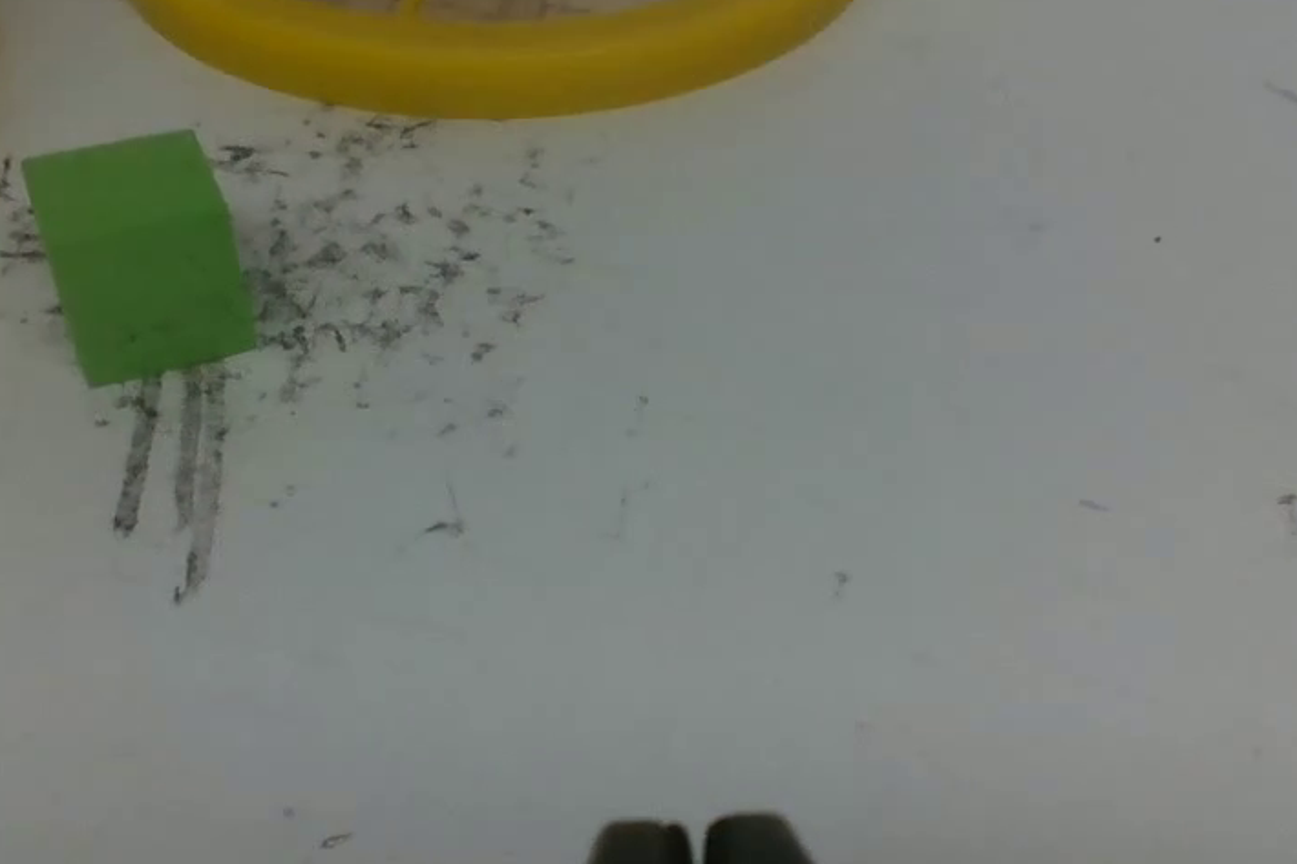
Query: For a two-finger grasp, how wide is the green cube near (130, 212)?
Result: 3.5 centimeters
